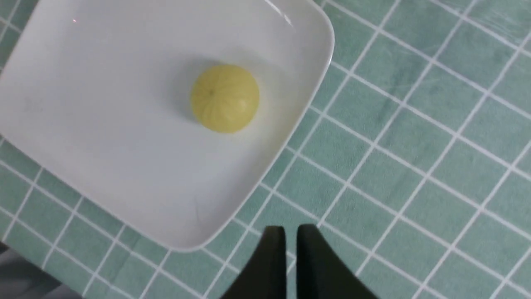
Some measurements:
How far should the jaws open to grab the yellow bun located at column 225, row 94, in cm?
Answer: 5.2 centimetres
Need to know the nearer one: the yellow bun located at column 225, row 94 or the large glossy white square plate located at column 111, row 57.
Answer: the yellow bun
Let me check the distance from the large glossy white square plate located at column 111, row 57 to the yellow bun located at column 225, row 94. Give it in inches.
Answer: 5.0 inches
